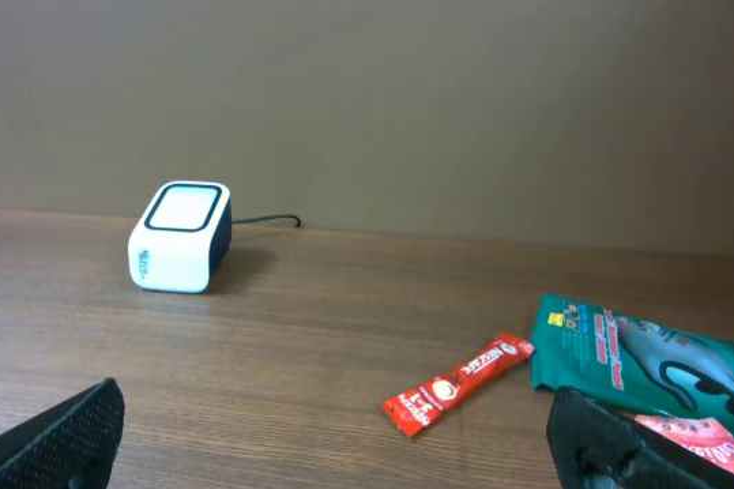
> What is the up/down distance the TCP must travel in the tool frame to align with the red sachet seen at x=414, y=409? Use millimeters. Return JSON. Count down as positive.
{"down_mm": 179}
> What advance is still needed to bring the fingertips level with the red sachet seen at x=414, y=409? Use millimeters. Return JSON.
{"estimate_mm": 178}
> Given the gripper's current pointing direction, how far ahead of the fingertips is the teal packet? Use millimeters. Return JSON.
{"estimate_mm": 215}
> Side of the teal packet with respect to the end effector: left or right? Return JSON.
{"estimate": "right"}
